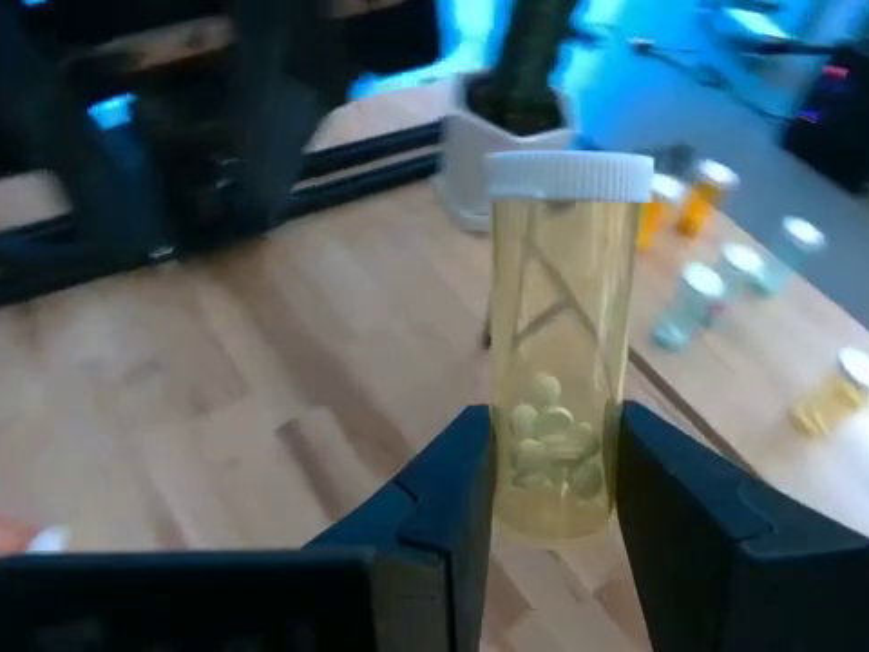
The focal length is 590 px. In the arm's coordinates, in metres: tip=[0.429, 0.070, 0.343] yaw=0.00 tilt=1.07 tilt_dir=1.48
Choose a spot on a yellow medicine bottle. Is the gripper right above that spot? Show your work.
Yellow medicine bottle: at (562, 345)
Where the gripper would land: (557, 426)
Error right in the image ≈ -0.004 m
Error up in the image ≈ 0.002 m
Image right, in the arm's axes = (cos(yaw), sin(yaw)) = (cos(0.00), sin(0.00)) = (1.000, 0.000)
Image up, in the arm's axes = (-sin(yaw), cos(yaw)) = (0.000, 1.000)
Move = error right × image right + error up × image up = -0.004 × (1.000, 0.000) + 0.002 × (0.000, 1.000) = (-0.004, 0.002) m
Target = tip + move = (0.429, 0.070) + (-0.004, 0.002) = (0.425, 0.072) m
Distance to move = √((-0.004)² + 0.002²) = 0.004 m
Lined up (within 0.02 m)? 0.004 < 0.02, so yes
